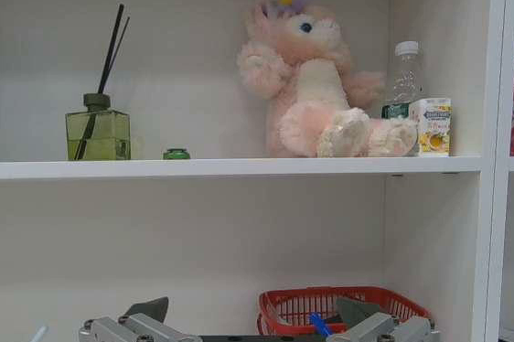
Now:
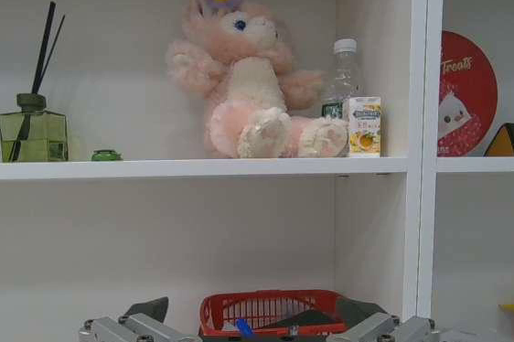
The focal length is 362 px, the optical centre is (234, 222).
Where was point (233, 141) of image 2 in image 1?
[313, 140]
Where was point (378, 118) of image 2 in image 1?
[448, 119]
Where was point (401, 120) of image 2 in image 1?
[473, 120]
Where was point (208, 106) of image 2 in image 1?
[277, 106]
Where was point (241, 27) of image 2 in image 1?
[307, 30]
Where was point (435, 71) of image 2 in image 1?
[510, 70]
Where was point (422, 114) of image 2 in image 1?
[496, 115]
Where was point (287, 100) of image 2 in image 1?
[349, 101]
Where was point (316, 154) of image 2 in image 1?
[388, 154]
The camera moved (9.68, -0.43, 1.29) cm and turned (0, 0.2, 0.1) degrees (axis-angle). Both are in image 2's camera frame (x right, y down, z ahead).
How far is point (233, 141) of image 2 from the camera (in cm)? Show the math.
In image 1: (313, 140)
Lens distortion: small
Without the rotation = (313, 140) rotated by (0, -0.2, -0.1) degrees = (312, 140)
Disparity in x = 312 − 233 = 79 px
Pixels from centre = 312 − 234 = 78 px
Depth = (focal length × move right − pixels from centre × move ahead) ÷ disparity = (362 × 9.68 − 78 × 1.29) ÷ 79 = (3504.16 − 100.62) ÷ 79 = 3403.54 ÷ 79 = 43.1 cm
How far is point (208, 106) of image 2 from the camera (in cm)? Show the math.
In image 1: (277, 106)
Lens distortion: small
Without the rotation = (277, 106) rotated by (0, -0.2, -0.1) degrees = (276, 106)
Disparity in x = 276 − 208 = 68 px
Pixels from centre = 276 − 234 = 42 px
Depth = (focal length × move right − pixels from centre × move ahead) ÷ disparity = (362 × 9.68 − 42 × 1.29) ÷ 68 = (3504.16 − 54.18) ÷ 68 = 3449.98 ÷ 68 = 50.7 cm
